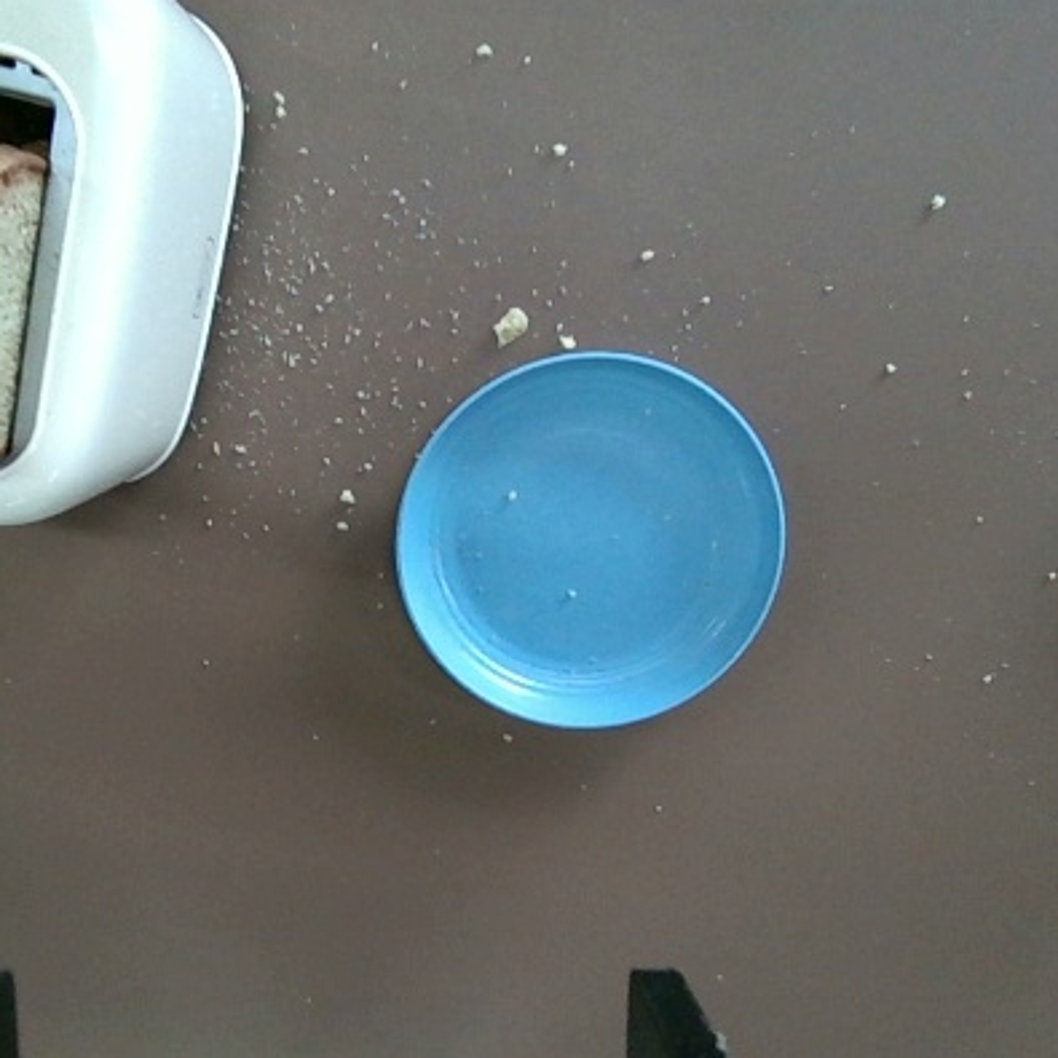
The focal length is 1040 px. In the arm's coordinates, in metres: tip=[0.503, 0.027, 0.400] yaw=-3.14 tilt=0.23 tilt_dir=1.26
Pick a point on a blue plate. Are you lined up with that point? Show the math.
Blue plate: at (595, 539)
Where the gripper would land: (424, 492)
Gap right in the image: about 0.090 m
Gap up in the image: about -0.029 m
Image right, in the arm's axes = (cos(yaw), sin(yaw)) = (cos(-3.14), sin(-3.14)) = (-1.000, -0.002)
Image up, in the arm's axes = (-sin(yaw), cos(yaw)) = (0.002, -1.000)
Move = gap right * image right + gap up * image up = 0.090 * (-1.000, -0.002) + (-0.029) * (0.002, -1.000) = (-0.090, 0.029) m
New position = tip + move = (0.503, 0.027) + (-0.090, 0.029) = (0.413, 0.056) m
Length of the move = sqrt((-0.090)^2 + 0.029^2) = 0.095 m
Lined up (within 0.02 m)? 0.095 >= 0.02, so no
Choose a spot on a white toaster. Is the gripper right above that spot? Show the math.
White toaster: at (148, 245)
Where the gripper would land: (424, 492)
Gap right in the image: about -0.099 m
Gap up in the image: about 0.120 m
Image right, in the arm's axes = (cos(yaw), sin(yaw)) = (cos(-3.14), sin(-3.14)) = (-1.000, -0.002)
Image up, in the arm's axes = (-sin(yaw), cos(yaw)) = (0.002, -1.000)
Move = gap right * image right + gap up * image up = -0.099 * (-1.000, -0.002) + 0.120 * (0.002, -1.000) = (0.099, -0.120) m
New position = tip + move = (0.503, 0.027) + (0.099, -0.120) = (0.602, -0.093) m
Length of the move = sqrt(0.099^2 + (-0.120)^2) = 0.156 m
Lined up (within 0.02 m)? 0.156 >= 0.02, so no
